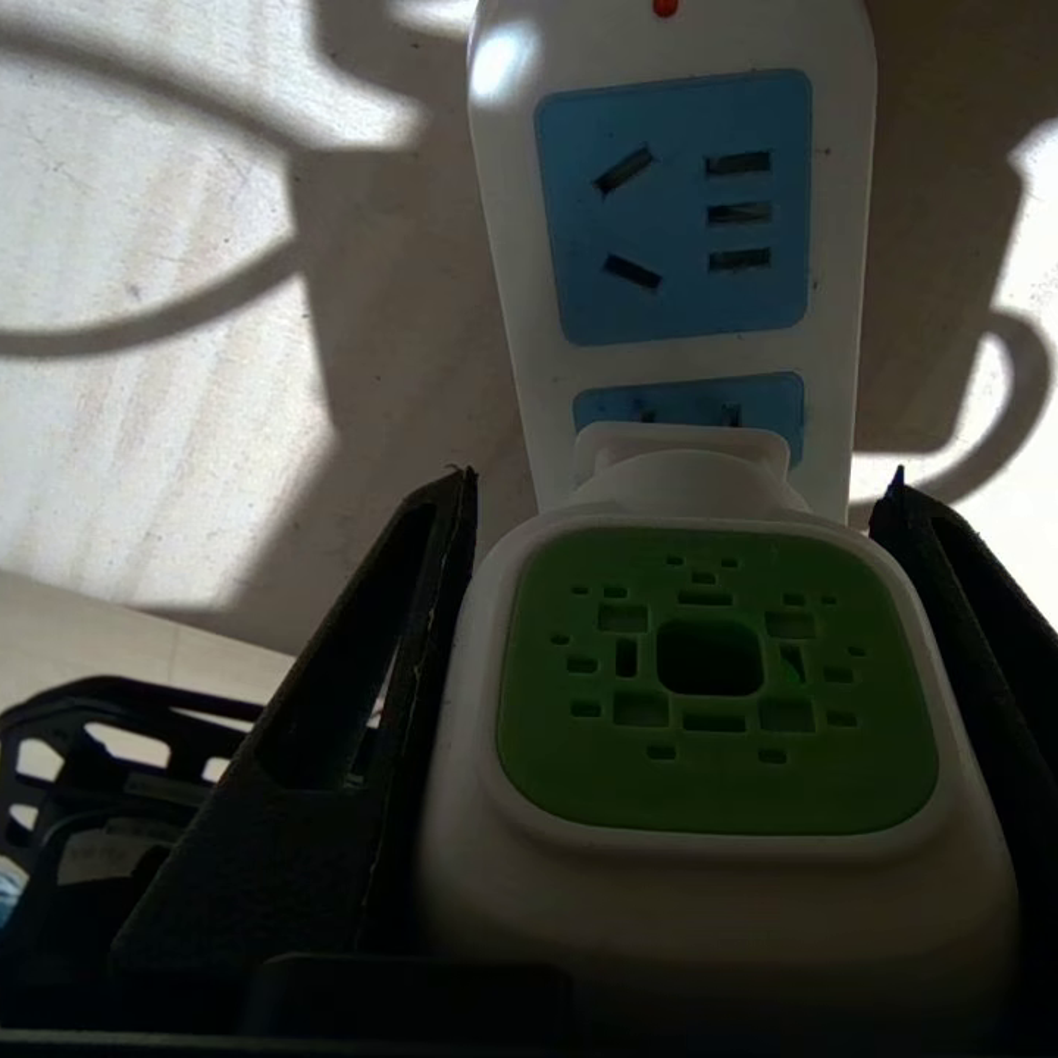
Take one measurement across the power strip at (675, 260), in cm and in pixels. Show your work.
Actual size ≈ 4.9 cm
Endpoints: (494, 260), (864, 260)
Size in pixels = 864 - 494 = 370 px
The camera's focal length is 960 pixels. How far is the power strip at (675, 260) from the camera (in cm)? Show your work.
Depth = focal length * actual size / size in pixels = 960 * 4.9 / 370 = 12.7 cm
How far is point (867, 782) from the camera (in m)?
0.077
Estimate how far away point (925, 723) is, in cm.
8.1
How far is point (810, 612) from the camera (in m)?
0.089
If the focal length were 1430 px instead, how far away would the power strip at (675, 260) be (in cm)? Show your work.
Depth = focal length * actual size / size in pixels = 1430 * 4.9 / 370 = 18.9 cm
